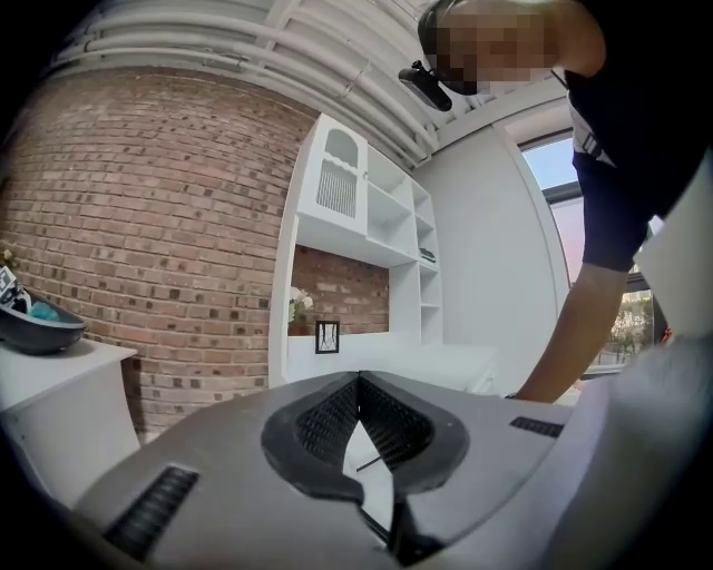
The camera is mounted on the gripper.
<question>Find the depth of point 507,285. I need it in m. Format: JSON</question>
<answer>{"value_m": 1.006}</answer>
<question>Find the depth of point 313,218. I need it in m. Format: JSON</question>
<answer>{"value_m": 0.585}</answer>
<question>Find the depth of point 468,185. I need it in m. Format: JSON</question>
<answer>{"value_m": 1.288}</answer>
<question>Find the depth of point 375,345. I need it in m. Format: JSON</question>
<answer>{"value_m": 0.968}</answer>
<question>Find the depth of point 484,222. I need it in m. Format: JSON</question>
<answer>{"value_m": 1.176}</answer>
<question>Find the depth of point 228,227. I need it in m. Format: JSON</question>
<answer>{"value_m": 0.654}</answer>
